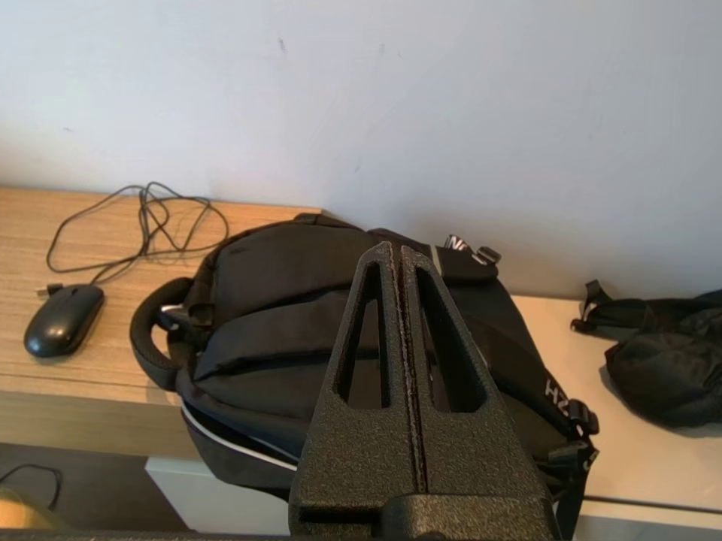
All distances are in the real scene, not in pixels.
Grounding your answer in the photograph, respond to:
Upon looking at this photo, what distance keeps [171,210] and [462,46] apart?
0.52 meters

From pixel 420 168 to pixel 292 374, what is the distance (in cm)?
40.9

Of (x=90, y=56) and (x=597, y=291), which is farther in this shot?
(x=597, y=291)

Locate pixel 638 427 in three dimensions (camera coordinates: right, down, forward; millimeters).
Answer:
(404, 229, 707)

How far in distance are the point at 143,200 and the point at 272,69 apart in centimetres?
33.8

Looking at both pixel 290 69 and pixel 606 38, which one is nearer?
pixel 606 38

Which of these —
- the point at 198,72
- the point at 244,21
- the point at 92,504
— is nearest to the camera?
the point at 244,21

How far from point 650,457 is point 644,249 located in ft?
1.06

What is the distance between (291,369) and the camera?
1.491 feet

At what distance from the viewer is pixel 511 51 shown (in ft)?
1.99

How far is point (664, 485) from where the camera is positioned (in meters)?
0.65

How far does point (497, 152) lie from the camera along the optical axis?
0.70 m

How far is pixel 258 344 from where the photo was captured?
18.20 inches

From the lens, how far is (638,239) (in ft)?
2.56

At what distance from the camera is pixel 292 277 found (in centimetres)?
53.7

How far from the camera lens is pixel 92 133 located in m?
0.76

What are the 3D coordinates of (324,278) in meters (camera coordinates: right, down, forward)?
(-0.040, 0.009, 0.537)
